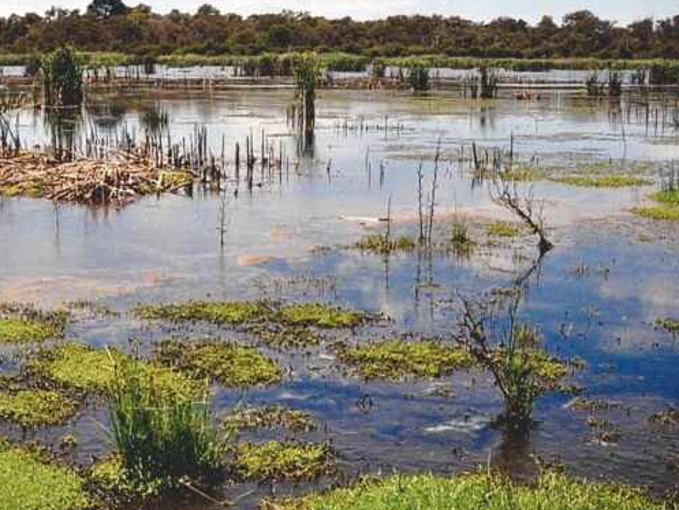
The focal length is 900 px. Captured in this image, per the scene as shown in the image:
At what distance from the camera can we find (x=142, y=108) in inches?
1712

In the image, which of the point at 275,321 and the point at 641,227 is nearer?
the point at 275,321

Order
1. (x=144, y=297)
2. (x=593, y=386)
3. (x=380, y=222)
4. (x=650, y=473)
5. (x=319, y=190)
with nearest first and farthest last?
(x=650, y=473) < (x=593, y=386) < (x=144, y=297) < (x=380, y=222) < (x=319, y=190)

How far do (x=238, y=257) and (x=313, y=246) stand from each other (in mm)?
1530

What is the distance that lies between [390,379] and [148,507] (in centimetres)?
361

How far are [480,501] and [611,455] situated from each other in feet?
6.31

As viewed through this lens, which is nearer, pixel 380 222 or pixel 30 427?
pixel 30 427

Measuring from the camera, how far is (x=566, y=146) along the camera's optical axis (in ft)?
102

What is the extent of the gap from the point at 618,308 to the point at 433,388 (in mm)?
4230

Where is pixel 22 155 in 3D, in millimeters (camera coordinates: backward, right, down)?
(-23019, -8454, -2642)

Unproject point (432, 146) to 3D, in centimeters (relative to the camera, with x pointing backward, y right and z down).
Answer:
(-3007, 300, -357)

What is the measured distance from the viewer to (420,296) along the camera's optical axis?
13.1 meters

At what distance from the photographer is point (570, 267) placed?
49.1 ft

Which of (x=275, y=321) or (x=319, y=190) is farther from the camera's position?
(x=319, y=190)

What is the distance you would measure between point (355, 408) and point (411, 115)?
113 ft

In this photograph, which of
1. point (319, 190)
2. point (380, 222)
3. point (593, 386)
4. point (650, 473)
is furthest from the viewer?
point (319, 190)

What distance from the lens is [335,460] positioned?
806cm

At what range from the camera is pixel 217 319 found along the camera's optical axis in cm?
1166

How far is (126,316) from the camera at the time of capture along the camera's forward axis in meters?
11.7

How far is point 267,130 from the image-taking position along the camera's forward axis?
1363 inches

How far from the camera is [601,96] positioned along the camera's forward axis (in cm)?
5656

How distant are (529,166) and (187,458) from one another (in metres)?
20.0

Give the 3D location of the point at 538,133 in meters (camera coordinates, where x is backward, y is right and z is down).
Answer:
(-35.81, 7.57, -4.73)
